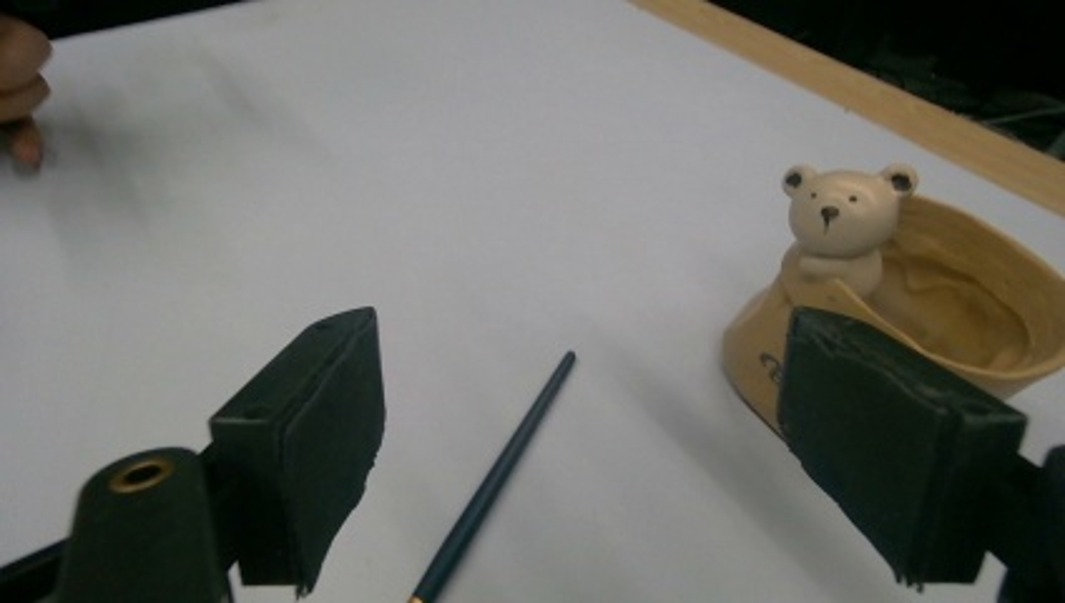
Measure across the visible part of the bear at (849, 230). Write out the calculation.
True size ~ 3.4 cm
Opposite edges: (848, 173), (851, 291)
Size in pixels = sqrt((851 - 848)**2 + (291 - 173)**2) = 118 px
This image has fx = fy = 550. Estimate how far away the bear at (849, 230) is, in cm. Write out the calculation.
Distance = focal length * true size / size in pixels = 550 * 3.4 / 118 = 15.8 cm
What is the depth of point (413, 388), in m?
0.22
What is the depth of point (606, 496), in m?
0.20
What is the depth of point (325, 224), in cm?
28.6
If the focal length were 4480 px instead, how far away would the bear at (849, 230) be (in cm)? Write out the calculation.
Distance = focal length * true size / size in pixels = 4480 * 3.4 / 118 = 129.1 cm
